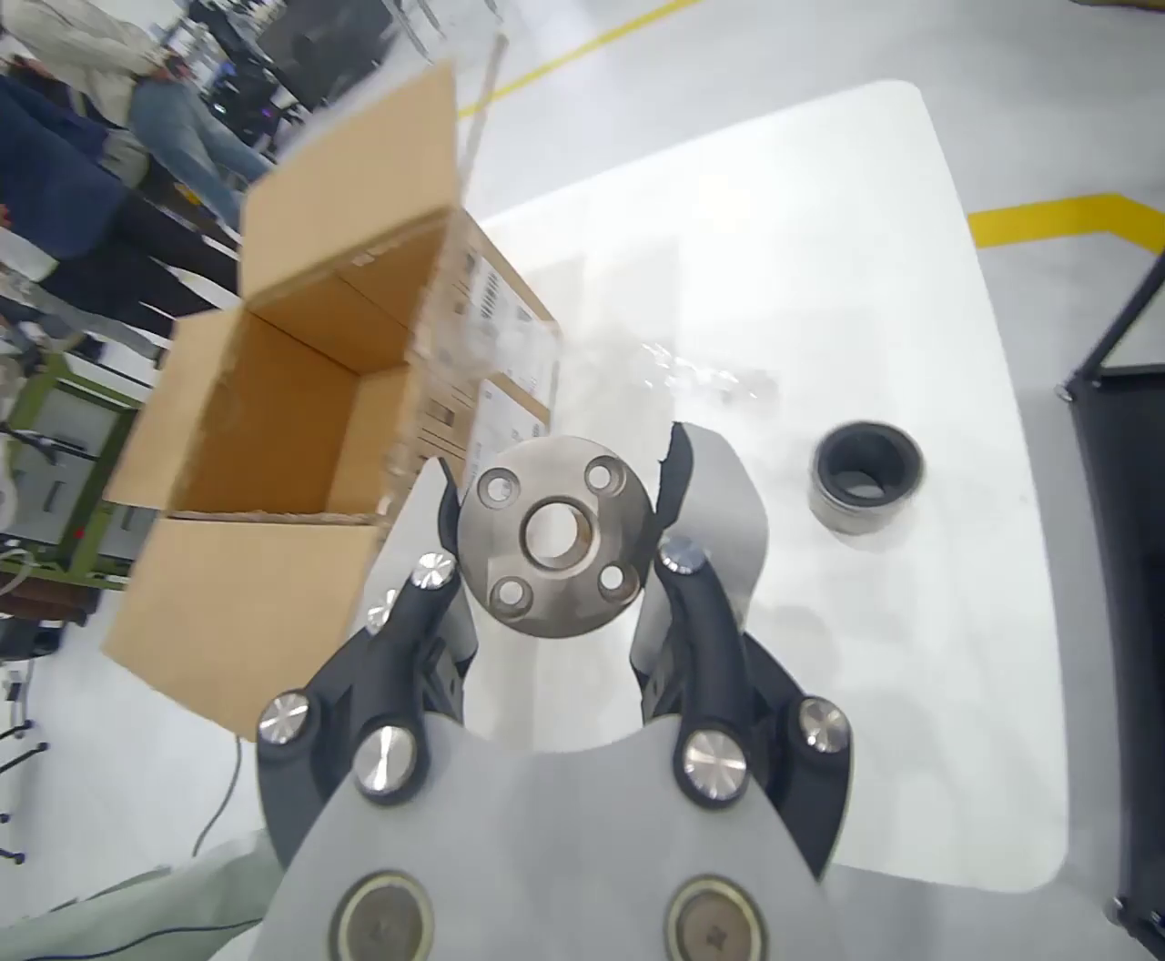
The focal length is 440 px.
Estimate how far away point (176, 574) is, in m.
0.321
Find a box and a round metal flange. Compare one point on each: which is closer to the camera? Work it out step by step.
Box: pixel (382, 341), depth ≈ 48.3 cm
Round metal flange: pixel (556, 529), depth ≈ 37.9 cm
Compare the depths: 37.9 < 48.3
Answer: round metal flange
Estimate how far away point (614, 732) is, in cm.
30.8
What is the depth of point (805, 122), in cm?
38.5
